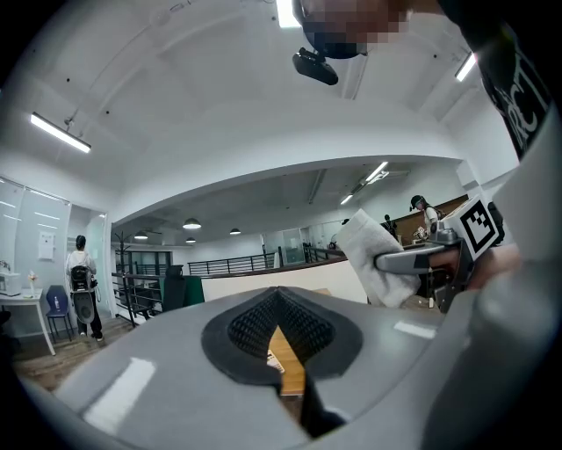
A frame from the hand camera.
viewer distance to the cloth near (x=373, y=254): 0.19 metres.
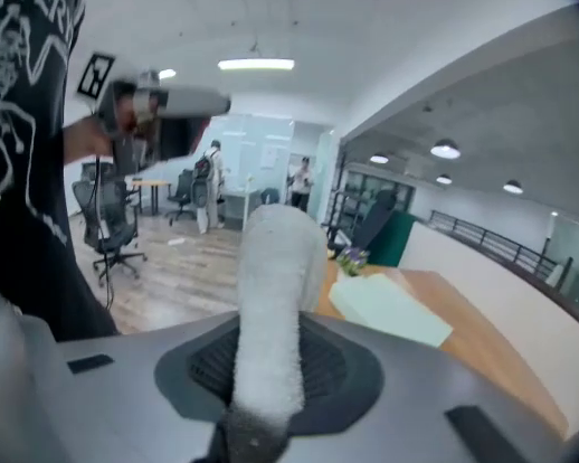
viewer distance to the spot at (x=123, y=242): 1.14 metres.
